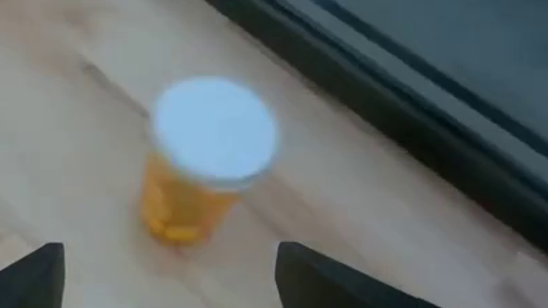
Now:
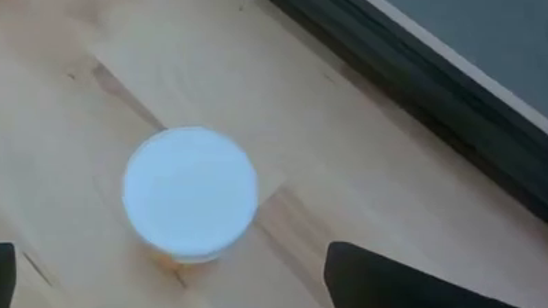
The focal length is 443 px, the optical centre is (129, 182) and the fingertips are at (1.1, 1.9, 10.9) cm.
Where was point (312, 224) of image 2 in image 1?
[298, 205]
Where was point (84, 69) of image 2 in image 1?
[73, 66]
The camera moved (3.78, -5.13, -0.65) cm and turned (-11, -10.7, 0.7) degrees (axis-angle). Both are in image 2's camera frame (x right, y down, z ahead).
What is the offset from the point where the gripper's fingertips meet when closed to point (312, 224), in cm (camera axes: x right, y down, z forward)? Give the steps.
Match in image 1: (298, 205)
Lens distortion: small
With the camera's turn undone = (298, 205) rotated by (11, 10.7, -0.7) degrees = (404, 114)
Parallax in y = 114 - 224 = -110 px
Pixels from centre = 114 - 182 = -68 px
Depth = (focal length * move down - pixels from centre * move ahead) / parallax = (443 * (-5.13) - (-68) * (-0.65)) / (-110) = (-2272.59 - 44.2) / (-110) = -2316.79 / (-110) = 21.1 cm
Right of the camera = (x - centre x) * depth / focal length = (312 - 129) * 21.1 / 443 = 8.7 cm
Down from the camera = (y - centre y) * depth / focal length = (224 - 182) * 21.1 / 443 = 2.0 cm
From the fingertips = (right, down, depth) - fingertips = (8.7, 2.0, 21.1) - (1.1, 1.9, 10.9) = (7.6, 0.1, 10.2) cm
Would closing now pinch that exact spot? no
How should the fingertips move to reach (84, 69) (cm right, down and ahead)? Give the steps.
Match in image 1: (73, 66)
Lens distortion: small
With the camera's turn undone = (73, 66) rotated by (11, 10.7, -0.7) degrees = (153, -30)
Parallax in y = -30 - 69 = -99 px
Pixels from centre = -30 - 182 = -212 px
Depth = (focal length * move down - pixels from centre * move ahead) / parallax = (443 * (-5.13) - (-212) * (-0.65)) / (-99) = (-2272.59 - 137.8) / (-99) = -2410.39 / (-99) = 24.3 cm
Right of the camera = (x - centre x) * depth / focal length = (84 - 129) * 24.3 / 443 = -2.5 cm
Down from the camera = (y - centre y) * depth / focal length = (69 - 182) * 24.3 / 443 = -6.2 cm
From the fingertips = (right, down, depth) - fingertips = (-2.5, -6.2, 24.3) - (1.1, 1.9, 10.9) = (-3.6, -8.1, 13.4) cm
Would closing now pinch that exact spot? no
